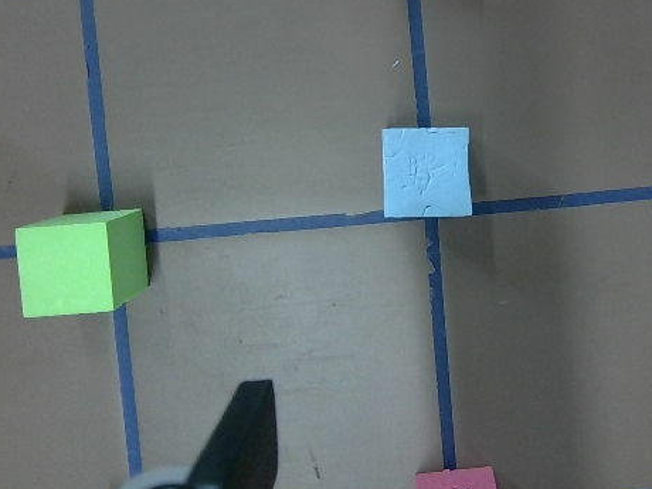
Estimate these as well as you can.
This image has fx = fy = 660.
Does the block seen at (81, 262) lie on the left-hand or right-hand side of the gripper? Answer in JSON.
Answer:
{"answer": "left"}
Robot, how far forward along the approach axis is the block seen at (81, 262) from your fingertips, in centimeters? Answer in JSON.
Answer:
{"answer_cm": 26.6}
